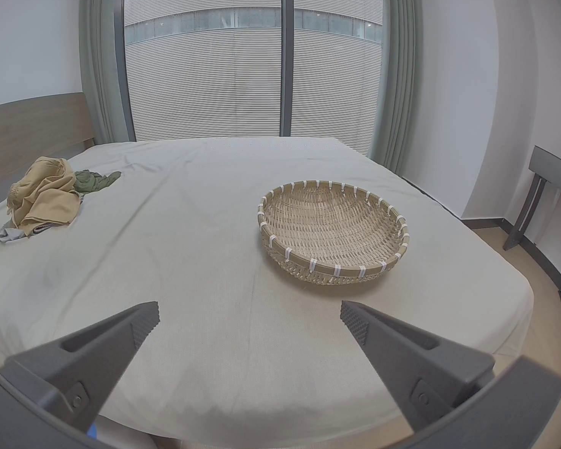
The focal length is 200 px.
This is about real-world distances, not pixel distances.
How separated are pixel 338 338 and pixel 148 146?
1.38 meters

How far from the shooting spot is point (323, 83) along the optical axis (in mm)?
1374

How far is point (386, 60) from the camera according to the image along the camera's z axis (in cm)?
117.7

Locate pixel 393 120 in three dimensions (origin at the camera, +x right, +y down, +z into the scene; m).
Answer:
(0.991, -0.844, 1.442)

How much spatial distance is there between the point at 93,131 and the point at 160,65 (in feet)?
2.66

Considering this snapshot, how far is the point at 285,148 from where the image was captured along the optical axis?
3.422 ft

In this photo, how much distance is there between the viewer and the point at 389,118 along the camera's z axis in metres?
1.43

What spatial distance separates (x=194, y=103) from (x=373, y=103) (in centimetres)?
157.0

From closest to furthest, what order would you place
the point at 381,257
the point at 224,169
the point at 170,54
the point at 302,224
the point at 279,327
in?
the point at 279,327 → the point at 381,257 → the point at 302,224 → the point at 224,169 → the point at 170,54

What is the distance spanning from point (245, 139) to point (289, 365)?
1.27 meters

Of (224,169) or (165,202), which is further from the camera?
(224,169)

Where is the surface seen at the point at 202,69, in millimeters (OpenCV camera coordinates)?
(-608, -1275, 1240)

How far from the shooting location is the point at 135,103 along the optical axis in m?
1.27

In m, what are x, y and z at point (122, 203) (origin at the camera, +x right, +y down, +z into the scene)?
(-0.466, -0.055, 0.469)

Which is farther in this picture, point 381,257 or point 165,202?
point 165,202

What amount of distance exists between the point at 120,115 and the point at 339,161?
1.68 meters

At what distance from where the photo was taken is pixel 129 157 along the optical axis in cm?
82.5

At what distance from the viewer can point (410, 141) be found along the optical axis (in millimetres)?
1551

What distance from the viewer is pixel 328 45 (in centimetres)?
119.8

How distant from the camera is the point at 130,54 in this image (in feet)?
3.32

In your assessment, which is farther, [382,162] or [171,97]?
[382,162]

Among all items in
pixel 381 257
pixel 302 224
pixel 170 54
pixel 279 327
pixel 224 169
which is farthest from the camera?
pixel 170 54

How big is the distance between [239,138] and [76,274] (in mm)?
1212
